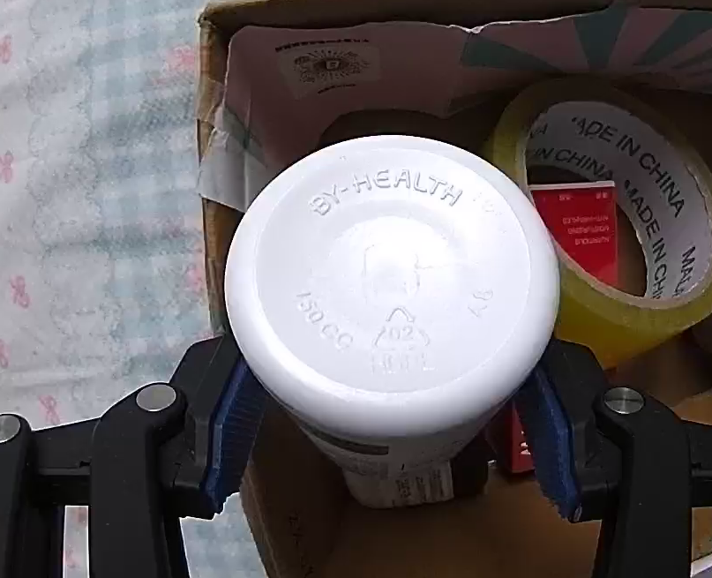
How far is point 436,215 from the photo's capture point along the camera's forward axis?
0.08m

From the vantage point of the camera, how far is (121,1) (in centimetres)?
20.8

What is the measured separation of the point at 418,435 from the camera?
0.266 feet

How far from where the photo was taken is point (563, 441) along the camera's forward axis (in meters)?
0.08

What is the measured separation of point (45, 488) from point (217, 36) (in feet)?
0.34

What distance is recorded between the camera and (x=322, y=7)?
4.55 inches

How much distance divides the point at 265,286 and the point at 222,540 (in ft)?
0.68

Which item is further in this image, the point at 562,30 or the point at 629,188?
the point at 629,188

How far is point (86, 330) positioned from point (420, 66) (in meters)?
0.19

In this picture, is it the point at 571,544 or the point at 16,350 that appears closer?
the point at 571,544

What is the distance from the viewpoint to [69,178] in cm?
22.1

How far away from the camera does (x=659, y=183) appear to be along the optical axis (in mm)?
175

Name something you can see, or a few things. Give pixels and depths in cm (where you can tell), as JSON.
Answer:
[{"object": "yellow tape roll", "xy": [622, 220]}, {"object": "red packet", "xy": [578, 228], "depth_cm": 17.3}, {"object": "white pill bottle", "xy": [393, 281], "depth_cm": 8.3}]

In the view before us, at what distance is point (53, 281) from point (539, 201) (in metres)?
0.21

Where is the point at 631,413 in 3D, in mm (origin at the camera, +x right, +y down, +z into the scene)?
(42, 22, 77)

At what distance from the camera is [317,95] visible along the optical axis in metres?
0.17

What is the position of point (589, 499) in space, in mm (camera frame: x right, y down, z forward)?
(32, 32, 70)

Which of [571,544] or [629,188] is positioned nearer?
[571,544]
